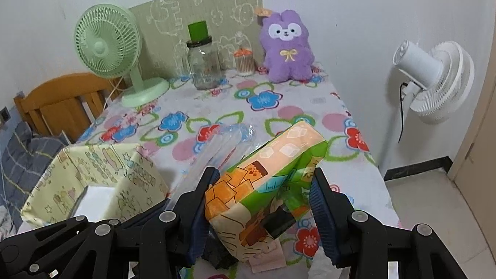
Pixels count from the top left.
> What would you say the width of the purple plush bunny is? [centimetres] Roughly is fine. Answer in JSON.
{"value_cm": 12}
> please estimate depth for the white floor fan seen at [440, 74]
[centimetres] Roughly is fine. Answer in JSON.
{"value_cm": 52}
> The purple plush bunny — depth? [centimetres] Roughly is fine. Answer in JSON.
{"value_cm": 59}
> Find the distance between the green desk fan seen at [107, 38] and the camera. [centimetres] Roughly is fine. Answer in JSON.
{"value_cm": 44}
